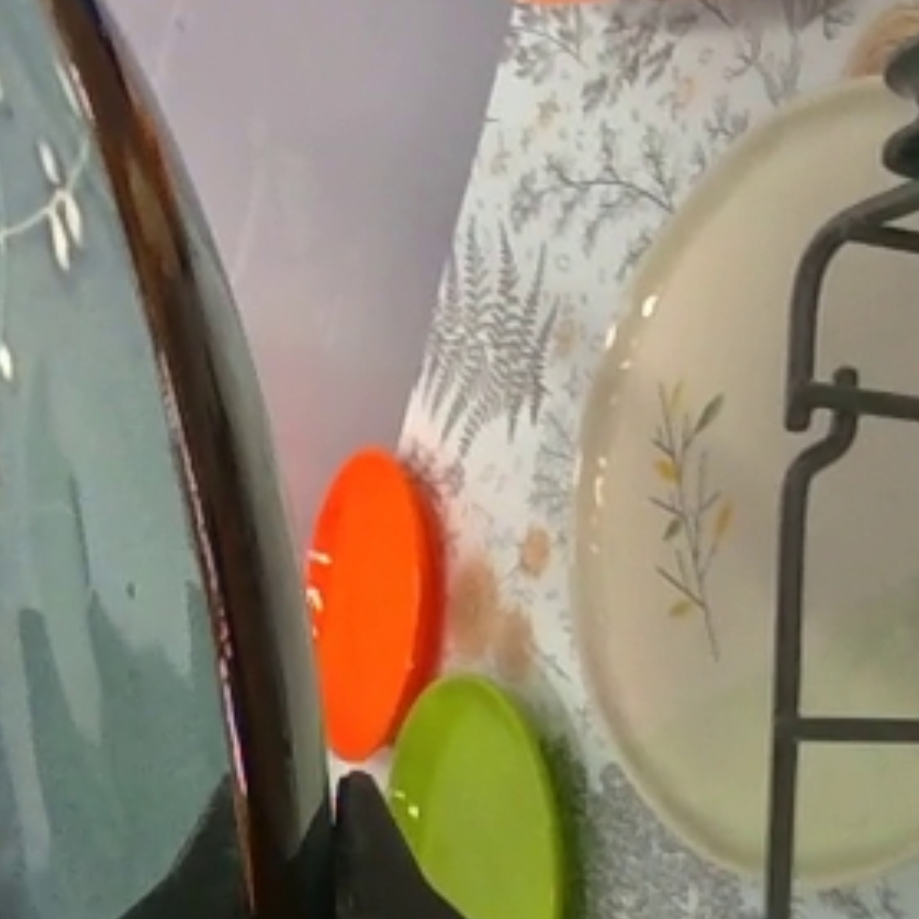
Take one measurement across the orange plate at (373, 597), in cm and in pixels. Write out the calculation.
Actual span ≈ 14.3 cm
Opposite edges: (373, 452), (373, 752)
Span in pixels = 752 - 452 = 300 px
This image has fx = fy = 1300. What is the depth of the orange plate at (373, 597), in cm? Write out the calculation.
Distance from the camera = focal length × actual span / span in pixels = 1300 × 14.3 / 300 = 62.0 cm
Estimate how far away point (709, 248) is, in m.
0.39
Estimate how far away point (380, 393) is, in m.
0.66
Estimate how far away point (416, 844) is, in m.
0.57
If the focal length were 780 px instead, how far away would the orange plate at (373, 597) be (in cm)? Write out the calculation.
Distance from the camera = focal length × actual span / span in pixels = 780 × 14.3 / 300 = 37.2 cm
